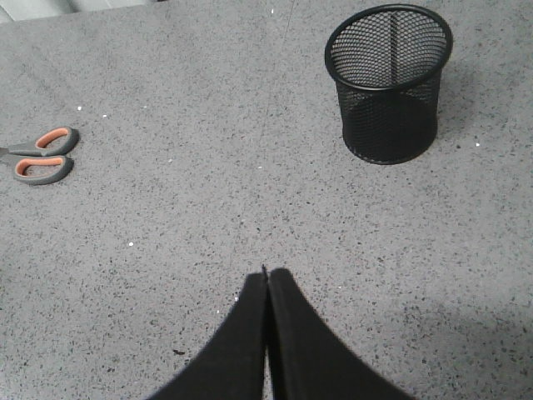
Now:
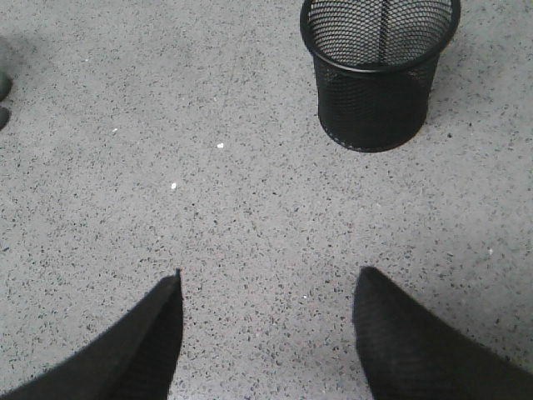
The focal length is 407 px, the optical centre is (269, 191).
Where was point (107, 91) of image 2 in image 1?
[163, 130]
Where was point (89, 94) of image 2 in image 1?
[148, 133]
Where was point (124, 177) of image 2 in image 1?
[179, 197]
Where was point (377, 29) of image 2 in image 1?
[388, 60]
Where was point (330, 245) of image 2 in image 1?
[359, 243]
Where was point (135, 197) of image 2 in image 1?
[189, 213]
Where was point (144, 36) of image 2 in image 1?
[193, 85]
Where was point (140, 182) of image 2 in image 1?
[193, 200]
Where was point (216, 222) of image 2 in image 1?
[258, 229]
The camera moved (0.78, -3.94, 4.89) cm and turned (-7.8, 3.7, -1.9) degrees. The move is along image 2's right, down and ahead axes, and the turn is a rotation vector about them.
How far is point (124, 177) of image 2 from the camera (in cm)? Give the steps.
In image 1: (179, 197)
Lens distortion: small
Corrected for the turn = (179, 197) rotated by (7.8, -3.7, 1.9) degrees = (151, 137)
Disparity in y = 137 - 177 = -40 px
Pixels from centre = 137 - 191 = -54 px
Depth = (focal length * move down - pixels from centre * move ahead) / disparity = (407 * (-3.94) - (-54) * 4.89) / (-40) = (-1603.58 - (-264.06)) / (-40) = -1339.52 / (-40) = 33.5 cm
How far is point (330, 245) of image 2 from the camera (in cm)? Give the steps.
In image 1: (359, 243)
Lens distortion: small
Corrected for the turn = (359, 243) rotated by (7.8, -3.7, 1.9) degrees = (330, 189)
Disparity in y = 189 - 245 = -56 px
Pixels from centre = 189 - 191 = -2 px
Depth = (focal length * move down - pixels from centre * move ahead) / disparity = (407 * (-3.94) - (-2) * 4.89) / (-56) = (-1603.58 - (-9.78)) / (-56) = -1593.8 / (-56) = 28.5 cm
